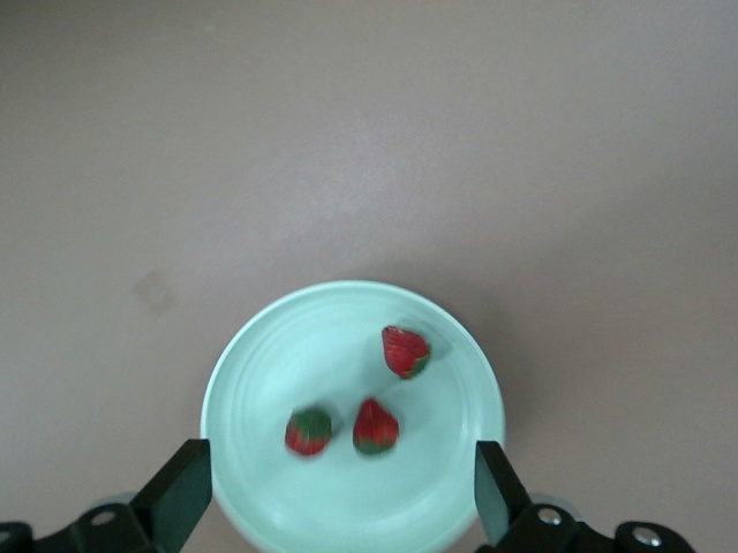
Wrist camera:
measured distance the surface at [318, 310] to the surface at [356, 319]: 3 centimeters
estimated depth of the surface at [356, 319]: 31 centimeters
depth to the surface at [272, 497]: 31 centimeters
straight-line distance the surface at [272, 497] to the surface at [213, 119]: 26 centimeters
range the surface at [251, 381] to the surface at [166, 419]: 7 centimeters
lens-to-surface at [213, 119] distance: 30 centimeters
